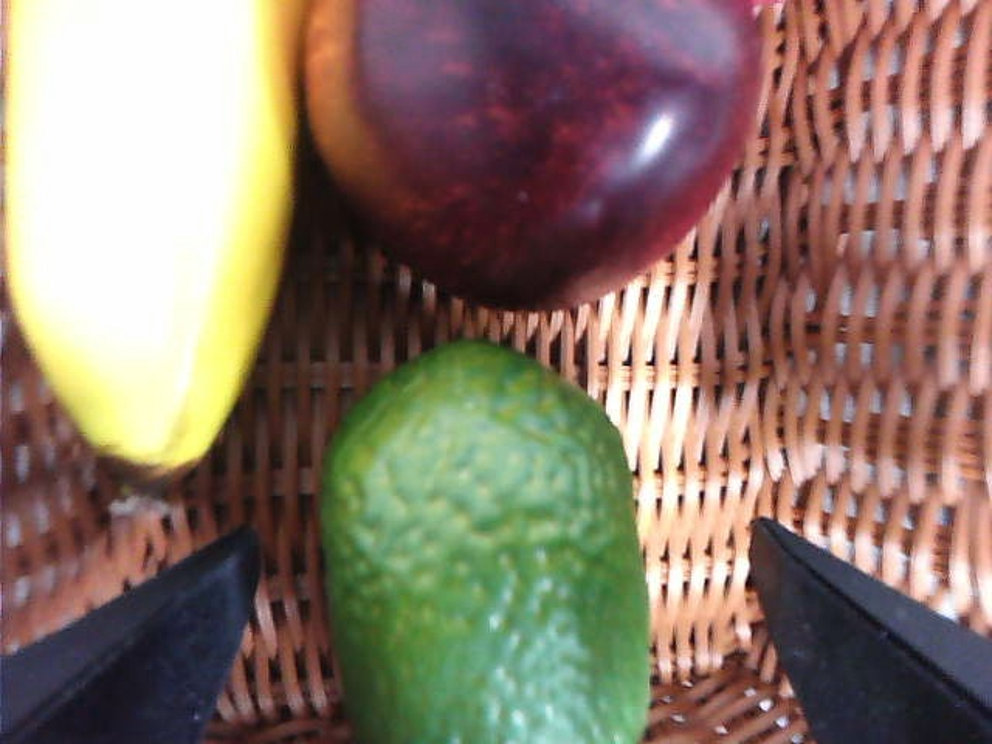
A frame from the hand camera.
Were this image turned on its side clockwise, would the avocado be shown below or above the yellow banana?
Answer: below
To drag the yellow banana toward the centre of the photo, which way should it be pulled, right or left?
Answer: right
Facing the lens head-on, would the wicker basket at <806, 310> be off to your right or left?
Answer: left
